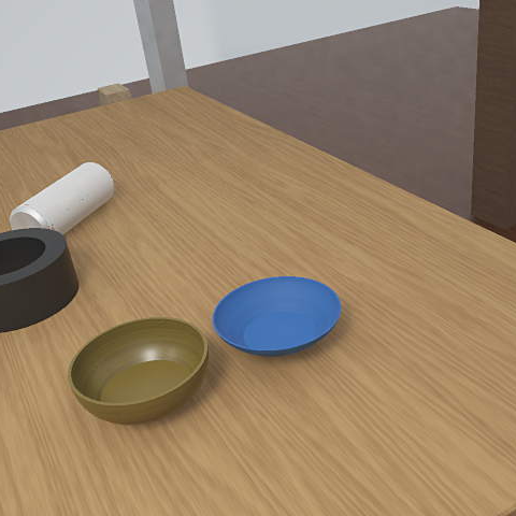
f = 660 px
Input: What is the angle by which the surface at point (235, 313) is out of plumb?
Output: 47 deg
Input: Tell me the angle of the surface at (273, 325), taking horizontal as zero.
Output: 0 deg
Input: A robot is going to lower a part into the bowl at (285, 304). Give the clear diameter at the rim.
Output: 10.1 centimetres
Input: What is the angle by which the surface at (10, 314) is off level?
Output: 90 deg
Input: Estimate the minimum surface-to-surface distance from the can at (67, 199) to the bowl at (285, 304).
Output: 26.4 centimetres
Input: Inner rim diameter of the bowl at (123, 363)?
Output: 9.7 centimetres
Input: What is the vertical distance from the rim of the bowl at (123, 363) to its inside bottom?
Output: 3.1 centimetres
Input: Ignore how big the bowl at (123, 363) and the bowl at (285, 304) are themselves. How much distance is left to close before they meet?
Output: 1.3 centimetres
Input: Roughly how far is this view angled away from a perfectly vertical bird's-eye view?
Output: 61 deg
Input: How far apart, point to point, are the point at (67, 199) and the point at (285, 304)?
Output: 31.9 centimetres
